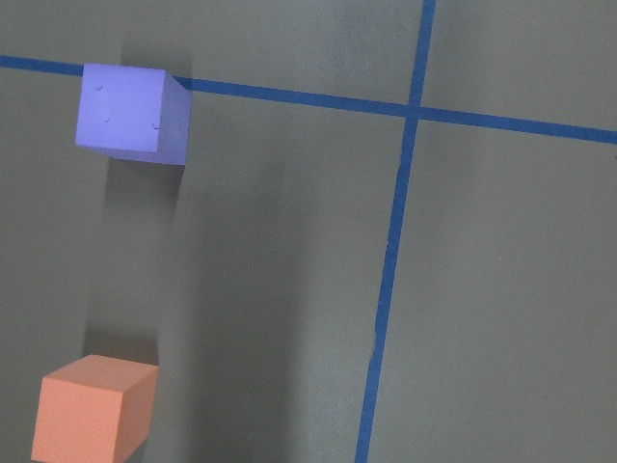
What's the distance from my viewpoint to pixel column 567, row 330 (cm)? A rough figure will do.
36
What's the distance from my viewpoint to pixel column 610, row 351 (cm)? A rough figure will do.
35
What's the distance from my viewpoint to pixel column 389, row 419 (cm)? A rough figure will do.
36
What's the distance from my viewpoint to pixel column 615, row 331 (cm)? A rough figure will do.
35
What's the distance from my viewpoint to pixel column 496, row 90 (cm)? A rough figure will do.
36
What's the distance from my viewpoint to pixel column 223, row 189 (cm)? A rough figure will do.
37
